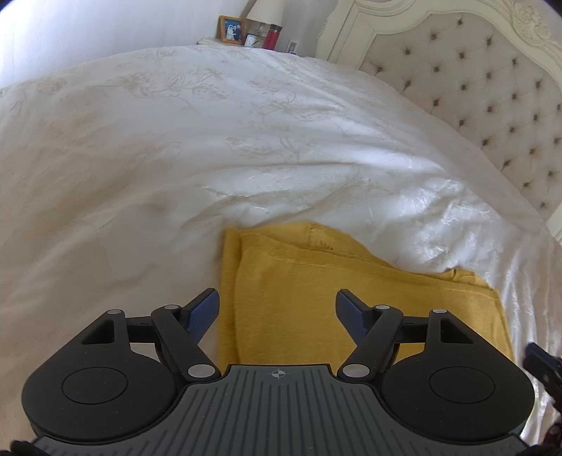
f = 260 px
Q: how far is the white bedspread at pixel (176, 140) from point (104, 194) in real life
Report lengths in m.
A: ~0.109 metres
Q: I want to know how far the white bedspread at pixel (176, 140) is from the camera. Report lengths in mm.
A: ~268 millimetres
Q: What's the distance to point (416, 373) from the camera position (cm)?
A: ~5.4 centimetres
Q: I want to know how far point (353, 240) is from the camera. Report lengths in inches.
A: ~10.3 inches
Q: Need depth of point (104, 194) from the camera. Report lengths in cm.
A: ~19.4 centimetres
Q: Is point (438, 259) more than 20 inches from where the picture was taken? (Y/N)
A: N
